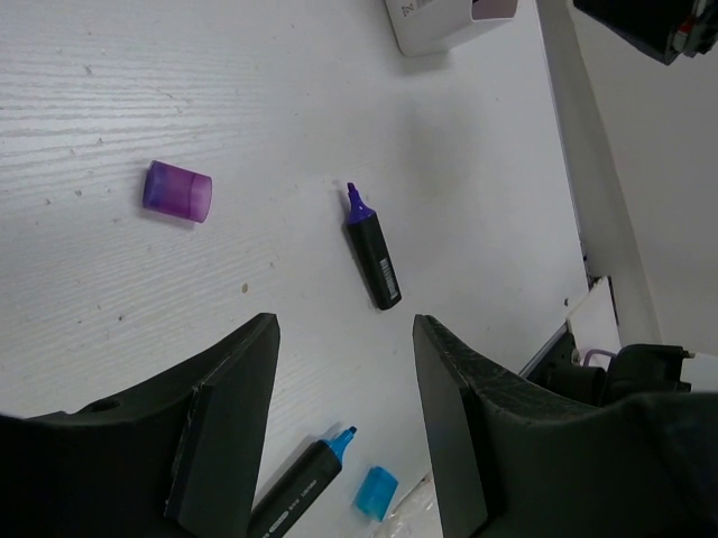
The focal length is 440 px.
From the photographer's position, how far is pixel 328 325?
1.011 feet

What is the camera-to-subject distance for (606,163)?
2.286ft

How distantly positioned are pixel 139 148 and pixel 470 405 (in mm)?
222

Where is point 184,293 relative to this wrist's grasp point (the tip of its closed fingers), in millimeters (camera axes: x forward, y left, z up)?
(89, 91, 7)

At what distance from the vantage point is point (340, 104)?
33.3 cm

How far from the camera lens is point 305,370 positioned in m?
0.292

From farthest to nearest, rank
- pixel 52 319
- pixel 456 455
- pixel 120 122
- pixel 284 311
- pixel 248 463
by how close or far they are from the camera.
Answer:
1. pixel 284 311
2. pixel 120 122
3. pixel 52 319
4. pixel 248 463
5. pixel 456 455

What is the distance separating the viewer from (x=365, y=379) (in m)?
0.330

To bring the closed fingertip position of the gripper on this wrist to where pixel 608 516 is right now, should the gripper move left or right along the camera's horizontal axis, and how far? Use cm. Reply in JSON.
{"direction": "right", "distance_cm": 2.8}

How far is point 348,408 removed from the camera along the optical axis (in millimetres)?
316

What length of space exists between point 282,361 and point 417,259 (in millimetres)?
161

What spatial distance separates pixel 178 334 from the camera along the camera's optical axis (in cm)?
23.5

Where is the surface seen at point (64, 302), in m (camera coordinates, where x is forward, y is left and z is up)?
(0.199, 0.136, -0.012)

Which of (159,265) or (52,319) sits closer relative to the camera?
(52,319)

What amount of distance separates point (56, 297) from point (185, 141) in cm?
10.5

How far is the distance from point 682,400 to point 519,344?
1.659ft

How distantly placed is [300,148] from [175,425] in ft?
0.848

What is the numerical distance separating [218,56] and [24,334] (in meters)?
0.184

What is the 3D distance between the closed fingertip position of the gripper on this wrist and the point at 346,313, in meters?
0.172

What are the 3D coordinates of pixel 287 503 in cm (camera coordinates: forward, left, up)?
(26.2, 4.5, -13.7)

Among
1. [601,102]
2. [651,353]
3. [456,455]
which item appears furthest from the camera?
[601,102]

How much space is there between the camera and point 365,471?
1.061ft

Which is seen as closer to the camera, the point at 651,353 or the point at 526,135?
the point at 651,353

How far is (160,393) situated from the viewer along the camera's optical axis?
82mm

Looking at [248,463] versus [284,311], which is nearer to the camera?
[248,463]

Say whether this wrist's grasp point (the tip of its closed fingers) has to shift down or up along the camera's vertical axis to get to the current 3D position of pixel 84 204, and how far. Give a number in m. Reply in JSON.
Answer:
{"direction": "up", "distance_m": 0.050}

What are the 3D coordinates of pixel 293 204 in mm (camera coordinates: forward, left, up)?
(295, 46, 47)
